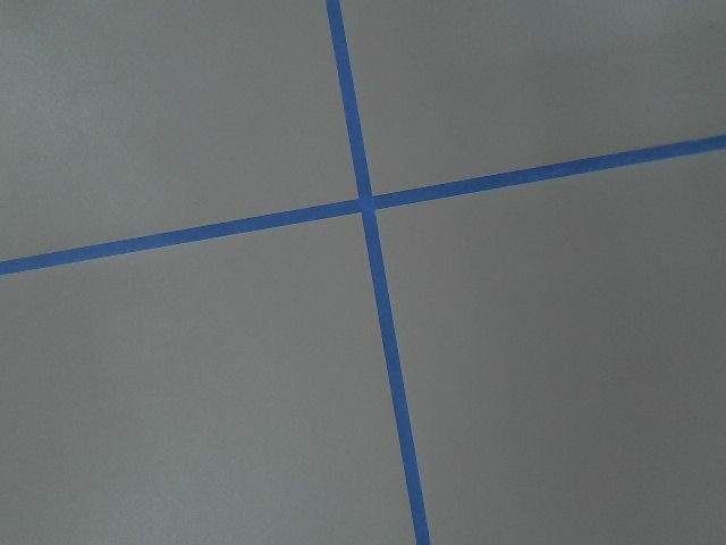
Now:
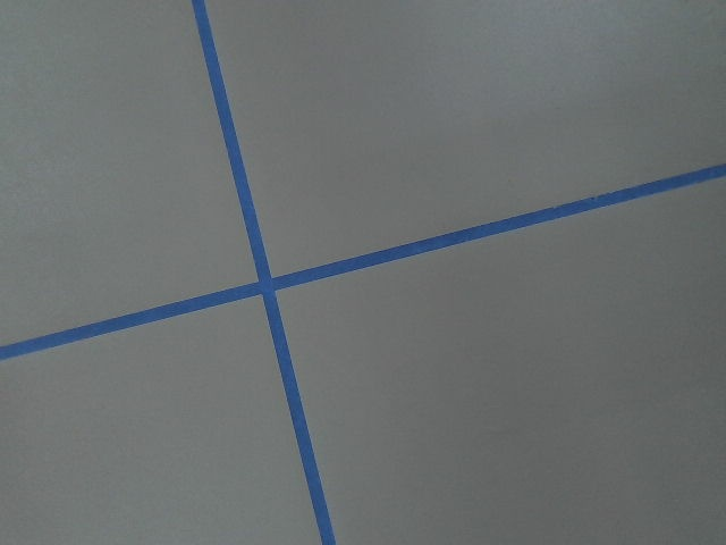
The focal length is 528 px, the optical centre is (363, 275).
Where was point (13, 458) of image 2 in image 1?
[102, 357]
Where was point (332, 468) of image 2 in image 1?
[421, 399]
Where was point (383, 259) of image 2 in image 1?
[495, 184]
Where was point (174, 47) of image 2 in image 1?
out of view
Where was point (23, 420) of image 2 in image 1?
[113, 321]
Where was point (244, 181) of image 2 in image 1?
[351, 88]
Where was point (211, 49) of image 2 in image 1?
out of view
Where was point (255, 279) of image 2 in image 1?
[355, 196]
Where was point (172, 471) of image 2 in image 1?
[258, 386]
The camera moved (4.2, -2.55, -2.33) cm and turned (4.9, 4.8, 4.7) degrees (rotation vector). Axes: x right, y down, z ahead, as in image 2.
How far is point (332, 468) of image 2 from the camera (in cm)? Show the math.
Same point in image 1: (421, 399)
Lens distortion: small
Corrected for the turn = (421, 399) rotated by (-4.9, -4.8, -4.7) degrees = (389, 443)
Parallax in x = 389 − 332 = 57 px
Pixels from centre = 389 − 363 = 26 px
Depth = (focal length × move right − pixels from centre × move ahead) / parallax = (528 × 4.2 − 26 × (-2.33)) / 57 = (2217.6 − (-60.58)) / 57 = 2278.18 / 57 = 40.0 cm
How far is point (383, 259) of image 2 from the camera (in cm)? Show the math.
Same point in image 1: (495, 184)
Lens distortion: small
Corrected for the turn = (495, 184) rotated by (-4.9, -4.8, -4.7) degrees = (442, 223)
Parallax in x = 442 − 383 = 59 px
Pixels from centre = 442 − 363 = 79 px
Depth = (focal length × move right − pixels from centre × move ahead) / parallax = (528 × 4.2 − 79 × (-2.33)) / 59 = (2217.6 − (-184.07)) / 59 = 2401.67 / 59 = 40.7 cm
